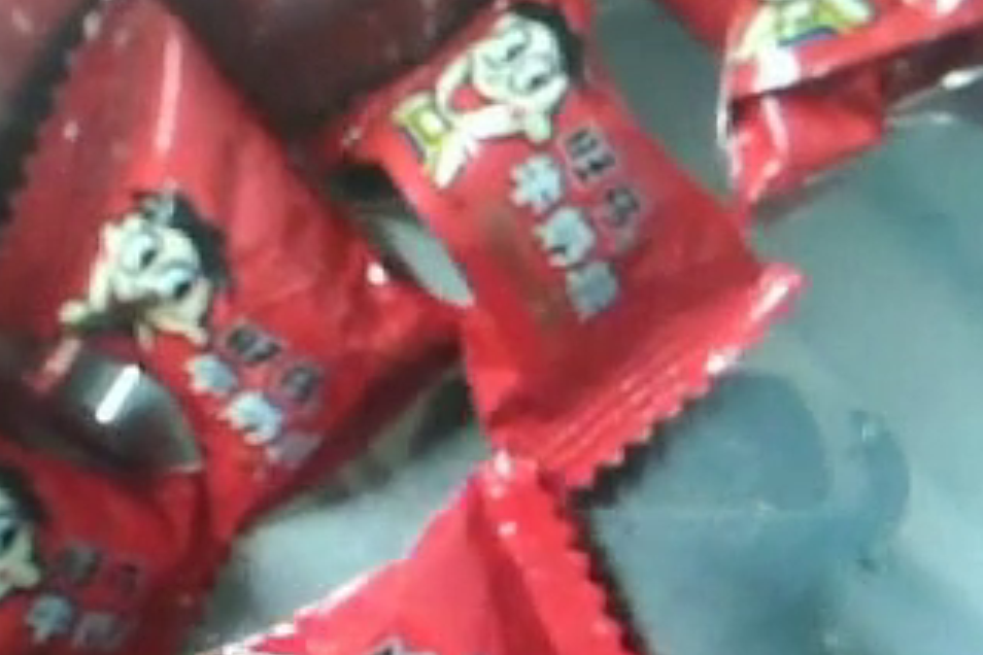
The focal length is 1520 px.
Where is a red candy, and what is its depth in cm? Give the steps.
Pixel: (619, 288)
Opposite edges: (441, 57), (679, 407)
Size in the image = sqrt((679 - 441)**2 + (407 - 57)**2) = 423 px
Physical size ~ 3.3 cm
Depth = focal length * physical size / size in the image = 1520 * 3.3 / 423 = 11.9 cm
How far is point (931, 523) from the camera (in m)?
0.123
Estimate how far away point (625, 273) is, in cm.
11.8
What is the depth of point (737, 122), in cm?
11.6
